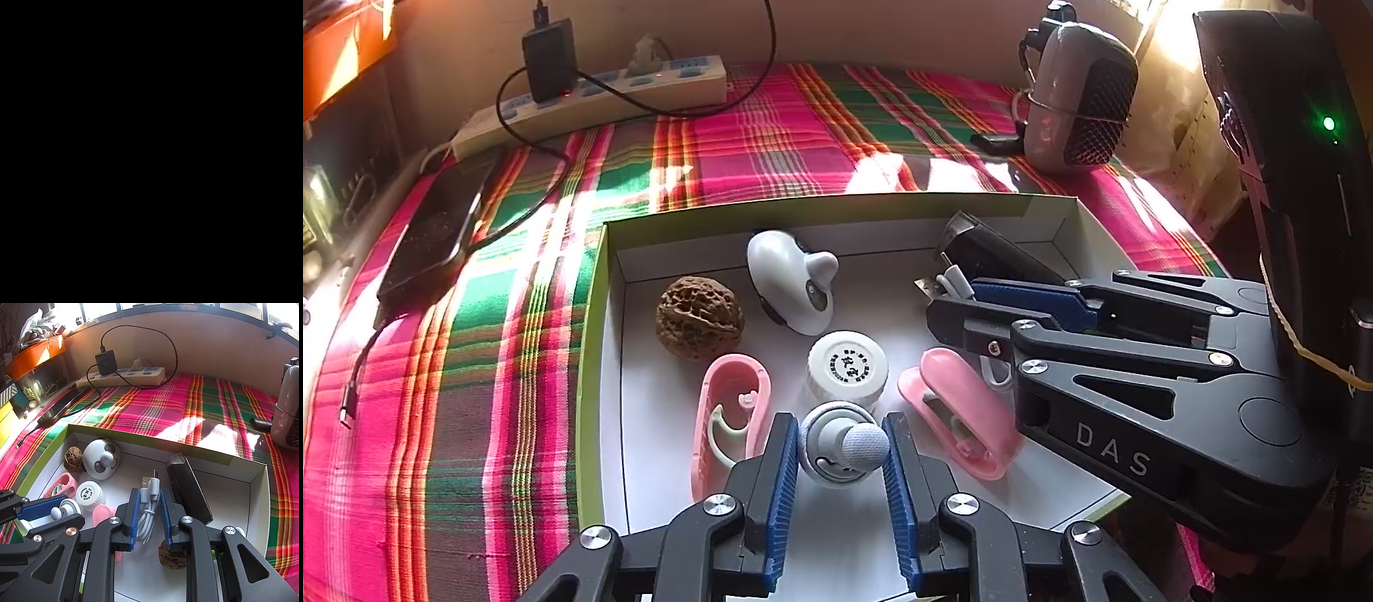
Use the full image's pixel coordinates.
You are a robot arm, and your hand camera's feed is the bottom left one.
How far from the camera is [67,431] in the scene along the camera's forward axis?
6.70 inches

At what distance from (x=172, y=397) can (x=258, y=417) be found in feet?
0.57

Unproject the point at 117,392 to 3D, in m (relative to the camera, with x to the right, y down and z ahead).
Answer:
(-0.070, -0.131, 0.287)

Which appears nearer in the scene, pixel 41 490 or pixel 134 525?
pixel 134 525

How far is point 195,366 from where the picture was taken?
0.33 meters

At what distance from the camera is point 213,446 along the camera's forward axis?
0.547 ft

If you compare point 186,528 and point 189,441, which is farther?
point 189,441

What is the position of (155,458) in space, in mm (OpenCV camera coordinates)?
(7, 6, 153)

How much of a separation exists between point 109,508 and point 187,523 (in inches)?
2.44

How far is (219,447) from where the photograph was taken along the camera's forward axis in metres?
0.16

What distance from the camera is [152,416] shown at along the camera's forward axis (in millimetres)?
217

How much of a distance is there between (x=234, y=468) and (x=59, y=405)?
1.184ft

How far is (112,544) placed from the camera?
6.2 cm

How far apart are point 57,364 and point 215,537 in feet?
1.99

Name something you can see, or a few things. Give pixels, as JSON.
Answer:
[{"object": "coiled white USB cable", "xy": [148, 505]}]

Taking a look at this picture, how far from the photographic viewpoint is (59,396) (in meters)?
0.38

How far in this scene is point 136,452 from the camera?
15.9 centimetres

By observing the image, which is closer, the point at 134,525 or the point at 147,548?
the point at 134,525
